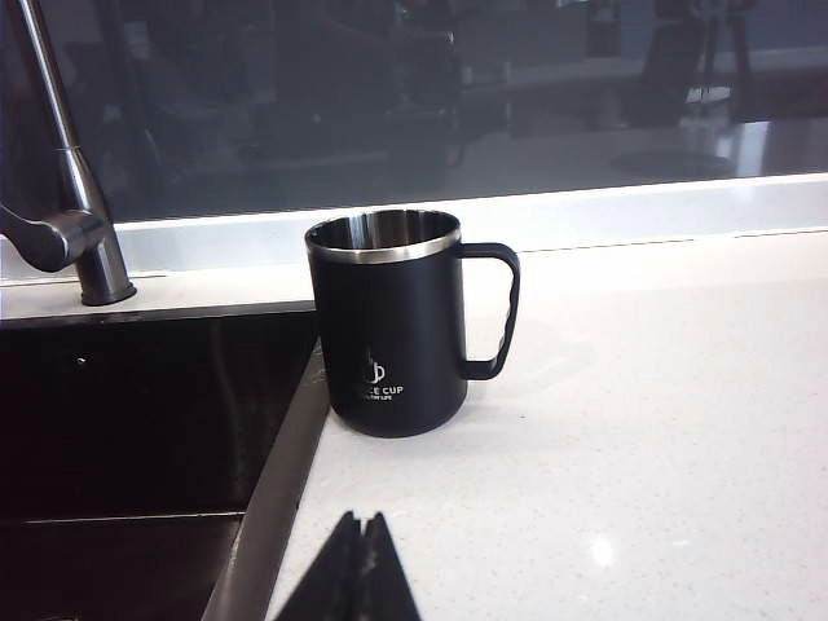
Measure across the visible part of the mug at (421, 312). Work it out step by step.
Real span ≈ 12.3 cm
Edge pixels: (406, 210), (438, 426)
Apparent span = √((438 - 406)² + (426 - 210)²) = 218 px
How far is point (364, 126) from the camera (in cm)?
58.9
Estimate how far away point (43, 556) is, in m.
0.521
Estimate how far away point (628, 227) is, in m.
0.601
